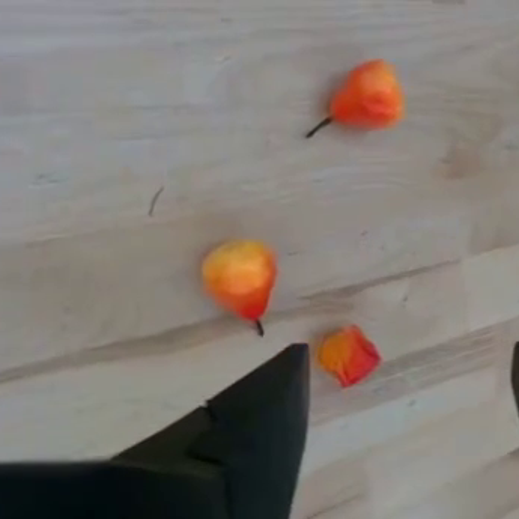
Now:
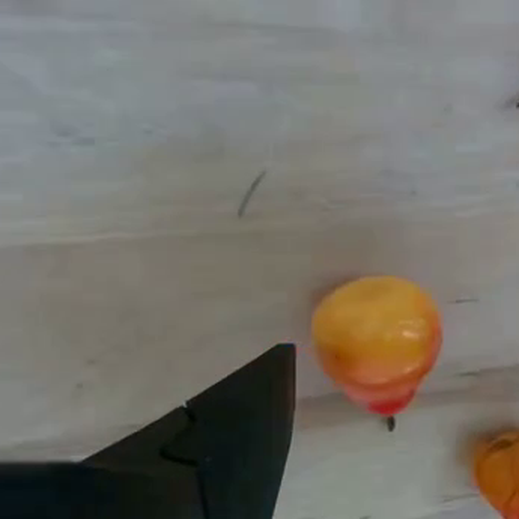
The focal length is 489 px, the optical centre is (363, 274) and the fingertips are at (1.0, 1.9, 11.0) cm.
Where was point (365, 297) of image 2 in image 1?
[229, 249]
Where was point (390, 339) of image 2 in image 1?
[244, 267]
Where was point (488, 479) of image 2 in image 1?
[325, 356]
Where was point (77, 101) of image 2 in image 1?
[46, 158]
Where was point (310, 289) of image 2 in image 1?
[198, 253]
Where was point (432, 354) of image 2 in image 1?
[271, 274]
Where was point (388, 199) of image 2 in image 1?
[238, 196]
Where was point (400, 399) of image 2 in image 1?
[258, 304]
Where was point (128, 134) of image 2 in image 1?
[78, 174]
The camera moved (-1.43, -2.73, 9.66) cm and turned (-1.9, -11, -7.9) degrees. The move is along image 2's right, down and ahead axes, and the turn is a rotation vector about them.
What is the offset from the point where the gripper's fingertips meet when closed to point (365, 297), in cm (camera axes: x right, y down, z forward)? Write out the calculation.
Match in image 1: (229, 249)
Lens distortion: small
Without the rotation = (229, 249) rotated by (1.9, 11, 7.9) degrees = (331, 222)
Shift in y = 222 - 297 = -75 px
Pixels from centre = 222 - 274 = -52 px
Depth = (focal length * move down - pixels from centre * move ahead) / shift = (489 * (-2.73) - (-52) * 9.66) / (-75) = (-1334.97 - (-502.32)) / (-75) = -832.65 / (-75) = 11.1 cm
Right of the camera = (x - centre x) * depth / focal length = (365 - 363) * 11.1 / 489 = 0.0 cm
Down from the camera = (y - centre y) * depth / focal length = (297 - 274) * 11.1 / 489 = 0.5 cm
Offset = (right, down, depth) - fingertips = (0.0, 0.5, 11.1) - (1.0, 1.9, 11.0) = (-1.0, -1.4, 0.1) cm
Between the fingers? maybe
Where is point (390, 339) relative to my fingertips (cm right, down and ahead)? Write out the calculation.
Match in image 1: (244, 267)
Lens distortion: small
Without the rotation = (244, 267) rotated by (1.9, 11, 7.9) degrees = (343, 242)
Shift in y = 242 - 339 = -97 px
Pixels from centre = 242 - 274 = -32 px
Depth = (focal length * move down - pixels from centre * move ahead) / shift = (489 * (-2.73) - (-32) * 9.66) / (-97) = (-1334.97 - (-309.12)) / (-97) = -1025.85 / (-97) = 10.6 cm
Right of the camera = (x - centre x) * depth / focal length = (390 - 363) * 10.6 / 489 = 0.6 cm
Down from the camera = (y - centre y) * depth / focal length = (339 - 274) * 10.6 / 489 = 1.4 cm
Offset = (right, down, depth) - fingertips = (0.6, 1.4, 10.6) - (1.0, 1.9, 11.0) = (-0.4, -0.5, -0.4) cm
Between the fingers? yes
